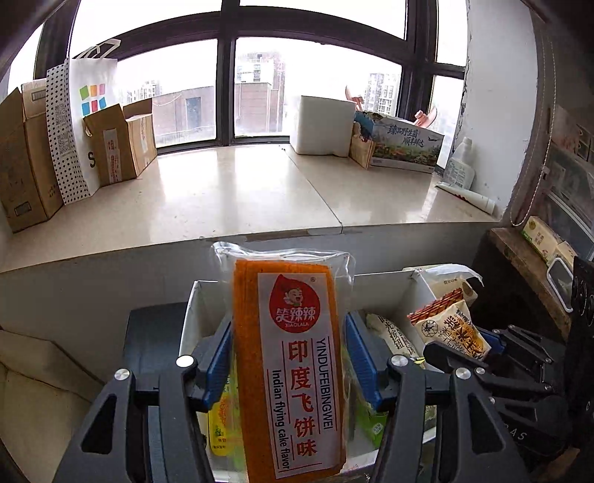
Prompt: Give the depth of the orange snack pack seen at column 293, row 372 relative to the camera. Report lengths in m.
Response: 0.096 metres

Prompt: What's the distance from my viewpoint to the white box seen at column 190, row 316 (m)?
Response: 0.212 metres

Prompt: Find the distance between the point at column 195, row 235 and the camera. Report lengths in m.
Response: 0.291 metres

Prompt: Estimate the true distance between the point at column 206, row 84 and the white box seen at column 190, row 316. Report lengths in m.
Response: 0.743 metres

Prompt: what is the distance from camera to the point at column 105, row 209 minus the distance to the point at column 433, row 336
Report lengths in m.
Response: 0.206 metres

Prompt: How far away does the point at column 117, row 236 sit from the point where this was shot (m)?
Response: 0.282 metres

Prompt: How distant is the orange snack pack seen at column 293, row 372 from the point at column 154, row 123 (m)?
Response: 0.859 metres

